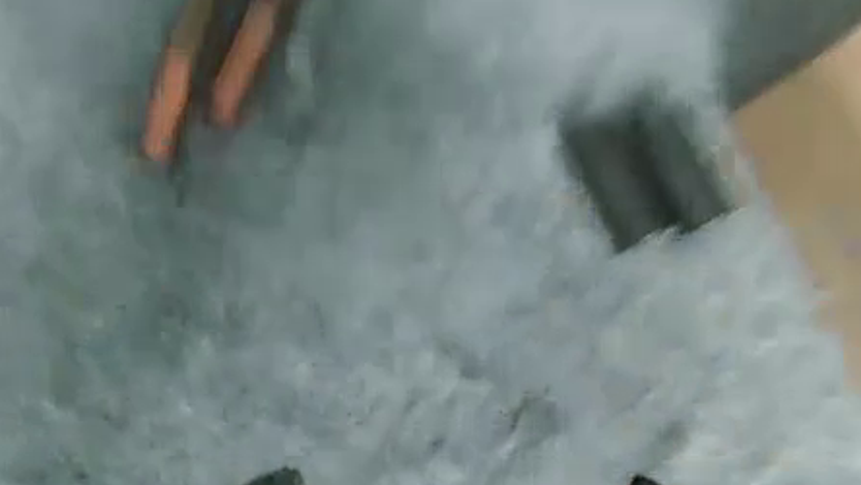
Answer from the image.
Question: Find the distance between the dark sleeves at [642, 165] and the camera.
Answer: roughly 234 millimetres

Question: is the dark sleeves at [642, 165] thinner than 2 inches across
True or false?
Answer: true

